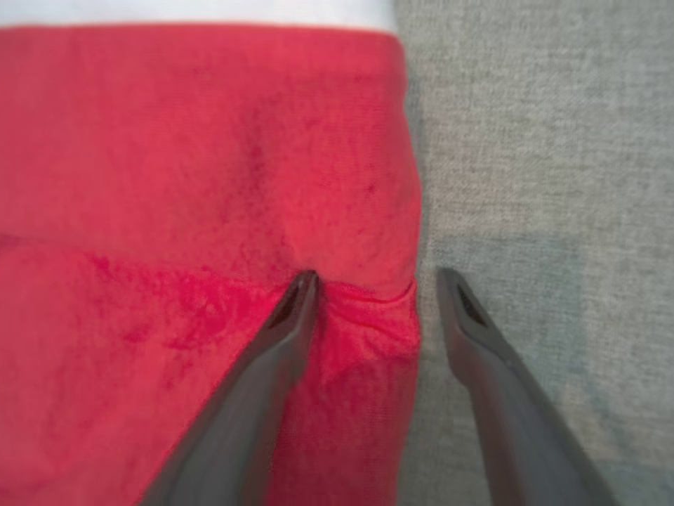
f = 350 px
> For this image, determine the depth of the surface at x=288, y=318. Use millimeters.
Looks like 88 millimeters.
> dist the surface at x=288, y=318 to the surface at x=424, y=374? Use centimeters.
It's about 4.1 centimeters.
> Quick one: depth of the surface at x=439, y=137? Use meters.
The depth is 0.093 meters.
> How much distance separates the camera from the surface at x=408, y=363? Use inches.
It's 3.7 inches away.
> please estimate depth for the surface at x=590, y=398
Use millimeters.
The surface at x=590, y=398 sits about 80 millimeters away.
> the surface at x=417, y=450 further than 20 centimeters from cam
no
